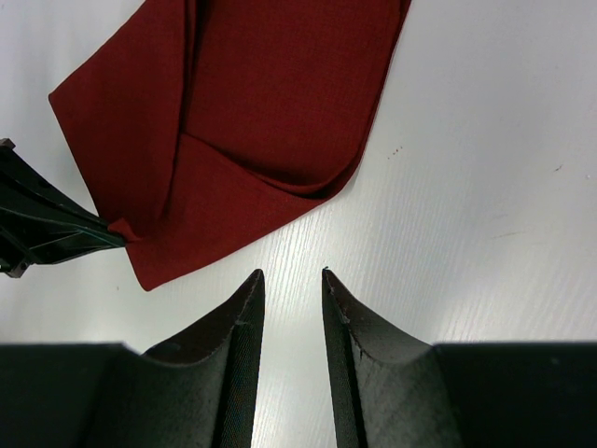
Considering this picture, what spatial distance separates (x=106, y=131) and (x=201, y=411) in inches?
15.37

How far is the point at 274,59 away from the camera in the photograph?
0.970ft

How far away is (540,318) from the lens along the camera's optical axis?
25.1cm

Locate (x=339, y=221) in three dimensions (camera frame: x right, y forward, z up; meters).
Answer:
(0.035, 0.299, 0.003)

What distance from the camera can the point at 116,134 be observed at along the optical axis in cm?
37.5

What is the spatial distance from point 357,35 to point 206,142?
0.524 feet

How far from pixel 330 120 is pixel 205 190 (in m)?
0.137

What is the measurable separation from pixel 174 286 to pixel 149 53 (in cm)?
23.1

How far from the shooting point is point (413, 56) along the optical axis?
0.256 meters

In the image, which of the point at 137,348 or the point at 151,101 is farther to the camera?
the point at 137,348

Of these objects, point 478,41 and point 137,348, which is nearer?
point 478,41

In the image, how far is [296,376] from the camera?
13.43 inches

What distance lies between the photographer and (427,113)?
0.258 m

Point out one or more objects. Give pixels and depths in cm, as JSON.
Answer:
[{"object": "napkin", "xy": [270, 104], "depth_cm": 30.4}]

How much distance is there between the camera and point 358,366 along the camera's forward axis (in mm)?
73

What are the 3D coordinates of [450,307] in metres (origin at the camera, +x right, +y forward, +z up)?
(0.116, 0.274, -0.062)

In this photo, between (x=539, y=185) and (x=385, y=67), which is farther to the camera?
(x=385, y=67)

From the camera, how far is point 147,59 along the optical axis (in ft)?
1.135
